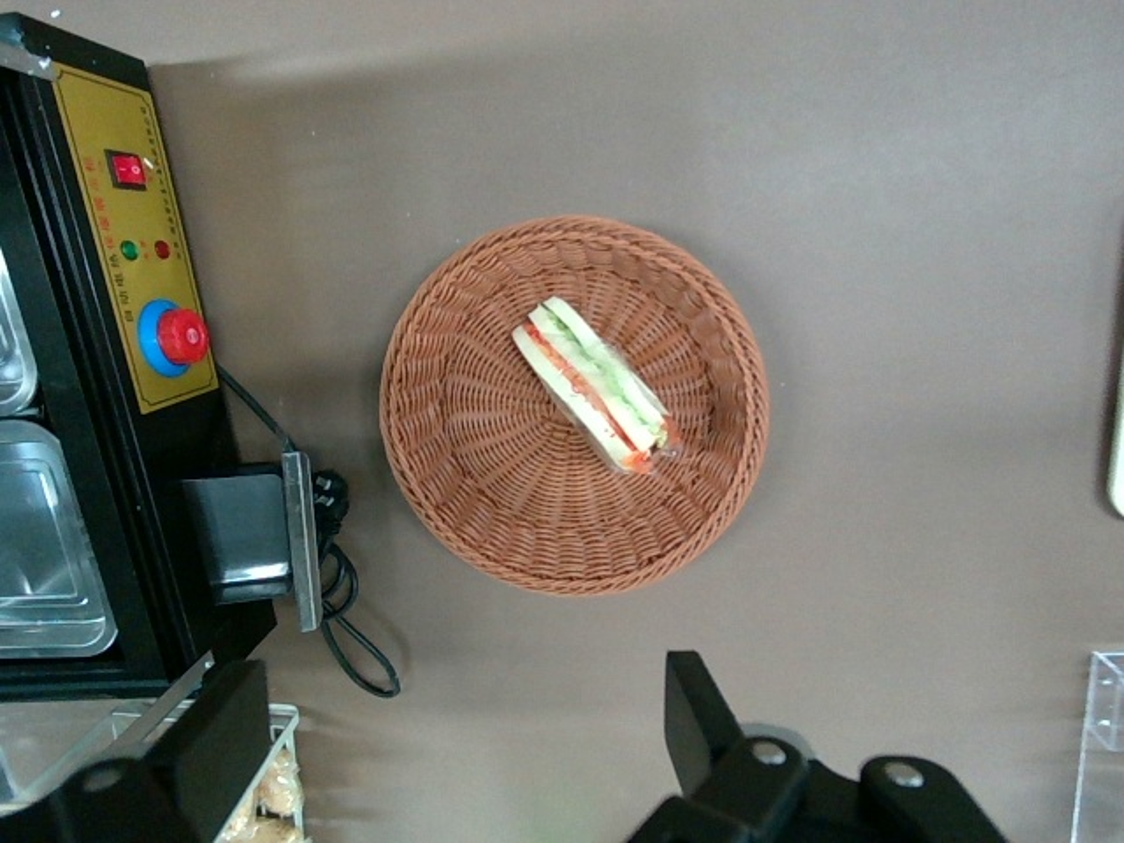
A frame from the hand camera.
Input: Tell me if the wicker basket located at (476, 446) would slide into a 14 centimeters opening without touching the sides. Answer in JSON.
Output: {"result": false}
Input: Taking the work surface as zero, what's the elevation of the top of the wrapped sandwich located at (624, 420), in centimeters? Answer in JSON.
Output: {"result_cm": 12.9}
